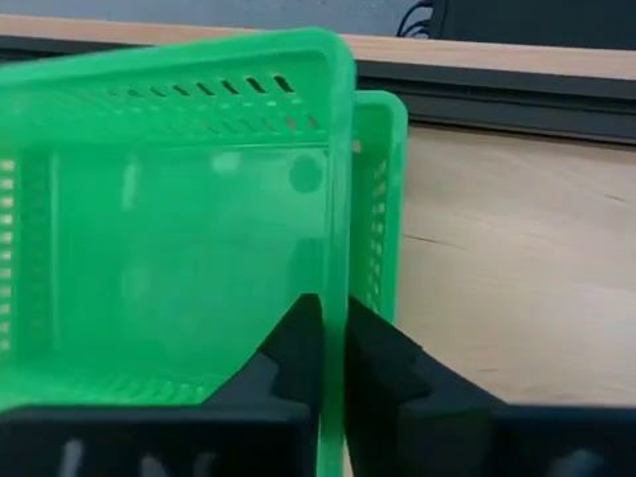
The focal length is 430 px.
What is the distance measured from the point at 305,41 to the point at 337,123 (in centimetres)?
2.2

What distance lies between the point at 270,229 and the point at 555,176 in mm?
117

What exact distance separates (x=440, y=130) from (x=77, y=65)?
0.138 meters

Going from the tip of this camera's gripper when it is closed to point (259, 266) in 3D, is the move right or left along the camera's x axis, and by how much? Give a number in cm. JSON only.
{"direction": "left", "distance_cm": 2.7}

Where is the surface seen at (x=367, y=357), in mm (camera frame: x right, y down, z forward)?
(8, 19, 71)

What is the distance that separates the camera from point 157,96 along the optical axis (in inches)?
4.98

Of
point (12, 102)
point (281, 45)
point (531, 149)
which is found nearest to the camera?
point (281, 45)

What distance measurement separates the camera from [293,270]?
0.168m

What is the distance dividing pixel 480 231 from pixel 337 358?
0.396 feet

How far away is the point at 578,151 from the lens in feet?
0.579

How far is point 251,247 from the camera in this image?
17.3cm

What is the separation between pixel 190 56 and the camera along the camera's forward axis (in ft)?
0.339

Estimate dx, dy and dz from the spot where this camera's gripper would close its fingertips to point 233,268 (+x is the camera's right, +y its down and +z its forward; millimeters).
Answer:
(-38, -6, 65)

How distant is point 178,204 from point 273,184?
0.044 metres

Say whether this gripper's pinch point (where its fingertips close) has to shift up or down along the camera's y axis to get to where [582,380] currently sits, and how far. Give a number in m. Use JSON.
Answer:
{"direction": "down", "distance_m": 0.040}

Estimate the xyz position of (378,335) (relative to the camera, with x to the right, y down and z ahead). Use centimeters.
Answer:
(1.1, 1.7, 7.7)

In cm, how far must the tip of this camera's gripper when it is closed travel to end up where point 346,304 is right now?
2.2

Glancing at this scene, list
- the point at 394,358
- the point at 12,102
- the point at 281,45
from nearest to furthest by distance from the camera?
the point at 394,358 → the point at 281,45 → the point at 12,102

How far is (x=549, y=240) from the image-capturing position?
18.1cm

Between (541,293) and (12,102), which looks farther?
(541,293)

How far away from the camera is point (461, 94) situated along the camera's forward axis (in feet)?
0.530

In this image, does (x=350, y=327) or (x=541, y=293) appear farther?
(x=541, y=293)

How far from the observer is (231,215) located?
0.173 metres

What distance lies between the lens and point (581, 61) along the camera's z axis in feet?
0.494

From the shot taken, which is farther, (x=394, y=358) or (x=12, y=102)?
(x=12, y=102)

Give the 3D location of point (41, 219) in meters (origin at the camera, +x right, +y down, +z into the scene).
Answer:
(-0.127, -0.009, 0.187)

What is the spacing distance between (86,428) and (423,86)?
162 mm
